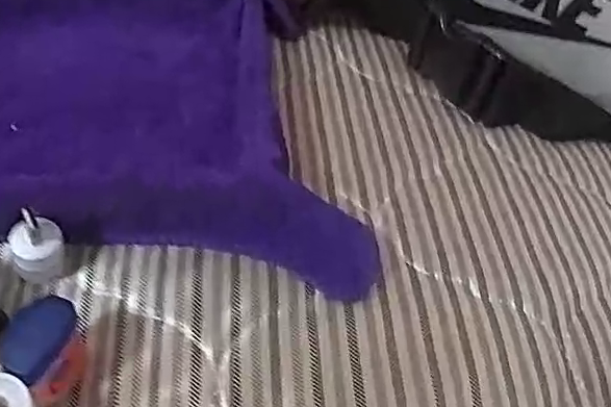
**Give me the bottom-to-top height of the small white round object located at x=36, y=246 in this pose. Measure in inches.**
1.1 in

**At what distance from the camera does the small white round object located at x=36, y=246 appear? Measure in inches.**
10.4 in

